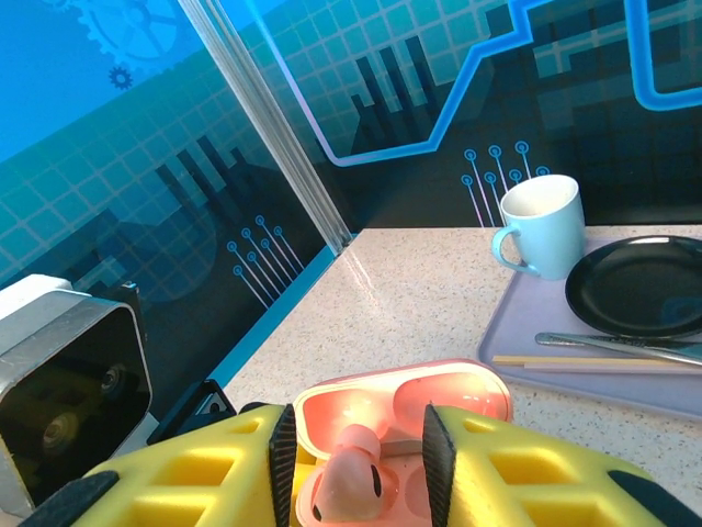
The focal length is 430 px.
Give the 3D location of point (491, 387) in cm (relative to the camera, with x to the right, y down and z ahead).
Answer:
(3.5, 3.0, 10.7)

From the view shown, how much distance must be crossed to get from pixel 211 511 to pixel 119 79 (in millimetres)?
701

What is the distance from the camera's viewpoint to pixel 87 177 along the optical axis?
583 mm

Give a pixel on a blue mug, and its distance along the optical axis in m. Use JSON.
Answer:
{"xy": [540, 225], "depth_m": 0.457}

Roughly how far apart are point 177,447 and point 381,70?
60.7 cm

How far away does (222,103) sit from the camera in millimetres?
715

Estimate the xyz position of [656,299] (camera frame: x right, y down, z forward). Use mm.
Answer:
(298, 31, 416)

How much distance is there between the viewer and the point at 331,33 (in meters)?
0.597

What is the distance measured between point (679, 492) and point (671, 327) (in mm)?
144

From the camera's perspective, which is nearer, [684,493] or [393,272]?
[684,493]

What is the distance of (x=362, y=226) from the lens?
85.3 centimetres

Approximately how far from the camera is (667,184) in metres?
0.479

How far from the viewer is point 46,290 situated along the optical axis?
131 millimetres

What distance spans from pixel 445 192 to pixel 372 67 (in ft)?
0.701

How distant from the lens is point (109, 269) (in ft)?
1.990

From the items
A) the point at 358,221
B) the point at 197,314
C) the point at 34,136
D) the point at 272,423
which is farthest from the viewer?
the point at 358,221

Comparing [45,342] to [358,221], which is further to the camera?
[358,221]

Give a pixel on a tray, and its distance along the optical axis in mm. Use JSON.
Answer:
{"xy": [516, 331], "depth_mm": 479}

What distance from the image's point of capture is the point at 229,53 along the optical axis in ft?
2.280
